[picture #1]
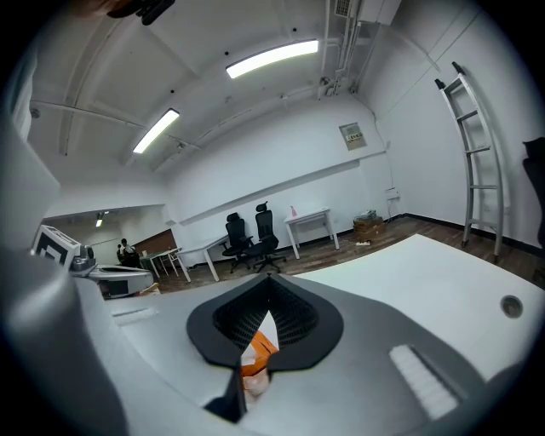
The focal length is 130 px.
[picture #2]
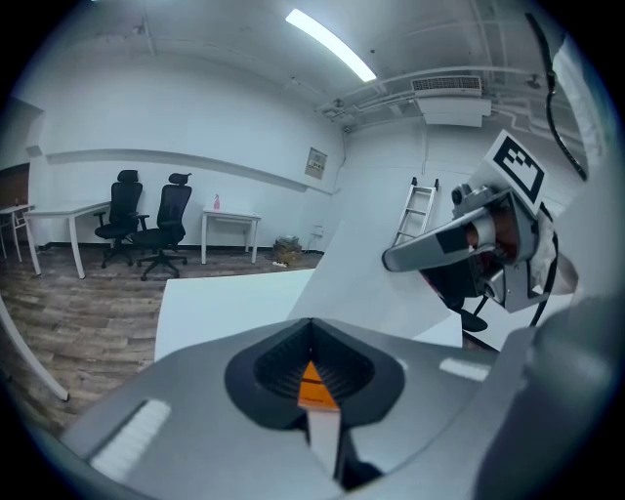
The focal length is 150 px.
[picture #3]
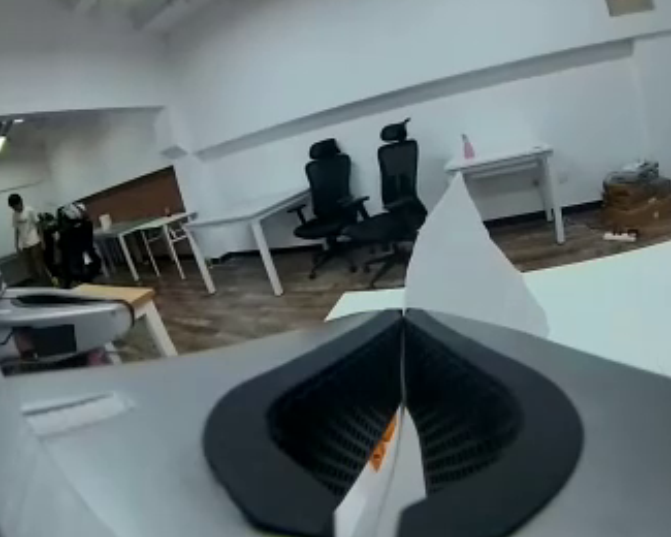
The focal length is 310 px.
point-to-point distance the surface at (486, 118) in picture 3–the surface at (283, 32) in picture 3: 1.92m
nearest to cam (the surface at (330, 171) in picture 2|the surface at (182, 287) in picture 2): The surface at (182, 287) in picture 2
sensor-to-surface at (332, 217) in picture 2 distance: 2.81m
